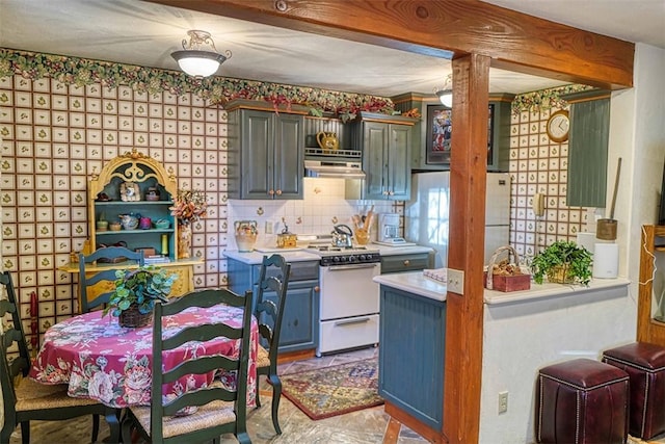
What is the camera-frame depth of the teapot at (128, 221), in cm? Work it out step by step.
Opposite edges: (119, 222), (139, 222)
True size parallel to the image plane ≈ 16.1 cm
Size in pixels = 139 - 119 = 20 px
Focal length ≈ 510 px
Distance = focal length × true size / size in pixels = 510 × 16.1 / 20 = 410.6 cm
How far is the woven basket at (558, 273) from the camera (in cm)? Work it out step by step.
Opposite edges: (547, 277), (574, 277)
True size parallel to the image plane ≈ 17.0 cm
Size in pixels = 574 - 547 = 27 px
Distance = focal length × true size / size in pixels = 510 × 17.0 / 27 = 321.1 cm
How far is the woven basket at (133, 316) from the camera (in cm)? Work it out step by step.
Opposite edges: (118, 316), (152, 316)
True size parallel to the image plane ≈ 18.6 cm
Size in pixels = 152 - 118 = 34 px
Distance = focal length × true size / size in pixels = 510 × 18.6 / 34 = 279.0 cm
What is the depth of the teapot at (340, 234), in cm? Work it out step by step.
Opposite edges: (341, 223), (341, 247)
True size parallel to the image plane ≈ 23.1 cm
Size in pixels = 247 - 223 = 24 px
Distance = focal length × true size / size in pixels = 510 × 23.1 / 24 = 490.9 cm
